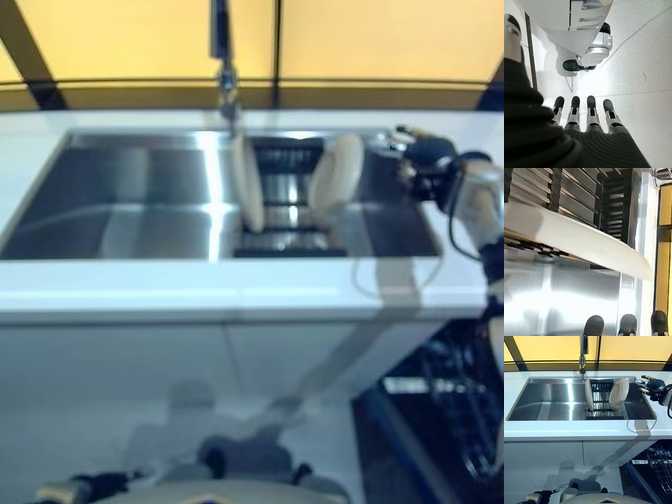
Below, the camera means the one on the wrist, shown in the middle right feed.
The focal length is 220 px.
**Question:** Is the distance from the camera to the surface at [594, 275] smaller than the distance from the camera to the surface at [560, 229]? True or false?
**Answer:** false

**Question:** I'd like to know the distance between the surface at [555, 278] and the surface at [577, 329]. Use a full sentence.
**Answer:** The surface at [577, 329] lies at a distance from the surface at [555, 278] of about 11.5 centimeters.

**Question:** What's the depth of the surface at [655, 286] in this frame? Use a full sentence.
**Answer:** Judging by eye, the surface at [655, 286] is 43.6 centimeters from the camera.

